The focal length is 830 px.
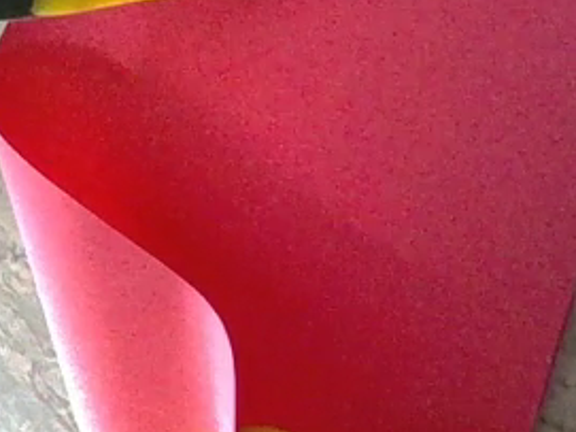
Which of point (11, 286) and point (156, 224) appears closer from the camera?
point (156, 224)

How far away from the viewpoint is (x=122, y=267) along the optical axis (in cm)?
12.9

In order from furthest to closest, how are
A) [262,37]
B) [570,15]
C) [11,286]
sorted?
[11,286] → [262,37] → [570,15]

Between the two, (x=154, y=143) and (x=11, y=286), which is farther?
(x=11, y=286)

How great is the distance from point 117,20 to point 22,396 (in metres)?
0.072

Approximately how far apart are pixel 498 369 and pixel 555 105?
0.101 feet

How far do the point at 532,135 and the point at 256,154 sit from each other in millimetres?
37

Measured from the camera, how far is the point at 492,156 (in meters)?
0.095

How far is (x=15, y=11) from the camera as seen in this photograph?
0.079m

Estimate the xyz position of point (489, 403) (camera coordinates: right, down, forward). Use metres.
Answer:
(0.023, 0.022, 0.100)

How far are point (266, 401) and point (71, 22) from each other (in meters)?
0.066

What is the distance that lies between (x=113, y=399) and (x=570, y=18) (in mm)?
89

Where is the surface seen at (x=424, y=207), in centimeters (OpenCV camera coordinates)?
(1.6, -0.1, 10.1)

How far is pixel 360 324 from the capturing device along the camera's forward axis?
108mm

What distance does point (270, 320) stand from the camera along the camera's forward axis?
11.6 centimetres

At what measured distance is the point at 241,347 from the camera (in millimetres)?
119

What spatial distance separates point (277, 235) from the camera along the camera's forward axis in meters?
0.114

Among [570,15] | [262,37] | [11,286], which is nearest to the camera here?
[570,15]

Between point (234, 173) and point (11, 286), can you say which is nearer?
point (234, 173)

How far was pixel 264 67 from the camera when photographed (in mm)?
111

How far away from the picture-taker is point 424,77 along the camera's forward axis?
0.099m

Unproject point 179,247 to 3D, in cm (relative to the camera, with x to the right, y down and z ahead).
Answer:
(-1.6, 0.5, 12.3)

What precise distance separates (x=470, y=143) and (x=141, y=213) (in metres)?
0.054
